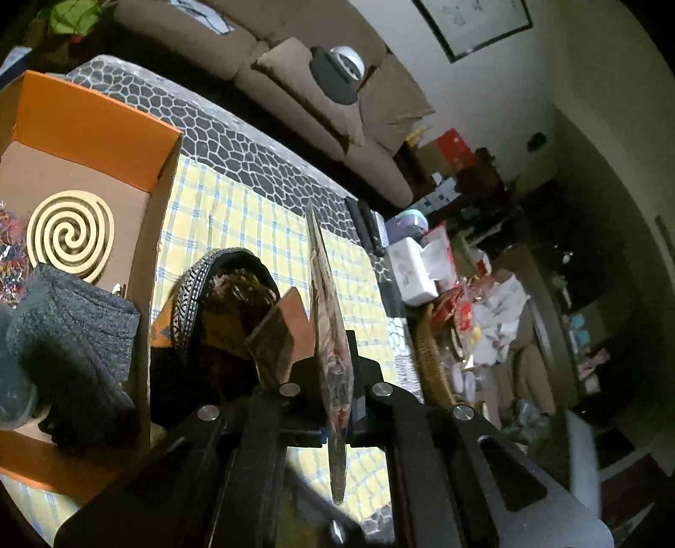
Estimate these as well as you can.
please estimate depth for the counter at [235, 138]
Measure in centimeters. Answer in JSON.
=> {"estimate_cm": 42.6}
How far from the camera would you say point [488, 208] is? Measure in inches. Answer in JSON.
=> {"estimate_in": 109.5}
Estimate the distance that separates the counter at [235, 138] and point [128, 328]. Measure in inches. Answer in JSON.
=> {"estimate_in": 16.6}
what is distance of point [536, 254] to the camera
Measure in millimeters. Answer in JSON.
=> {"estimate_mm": 1820}
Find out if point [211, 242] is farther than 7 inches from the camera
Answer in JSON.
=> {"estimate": true}
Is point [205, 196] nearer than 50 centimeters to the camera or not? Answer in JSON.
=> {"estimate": true}
